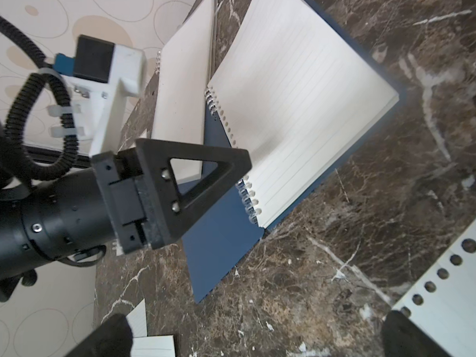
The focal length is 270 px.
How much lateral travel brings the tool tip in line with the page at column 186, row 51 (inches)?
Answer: left by 4
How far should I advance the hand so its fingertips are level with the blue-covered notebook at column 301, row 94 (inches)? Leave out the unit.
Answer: 7
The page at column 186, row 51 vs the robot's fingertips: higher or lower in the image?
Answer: higher
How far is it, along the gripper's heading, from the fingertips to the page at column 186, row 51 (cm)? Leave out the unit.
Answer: 40
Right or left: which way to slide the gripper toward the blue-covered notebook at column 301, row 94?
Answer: right
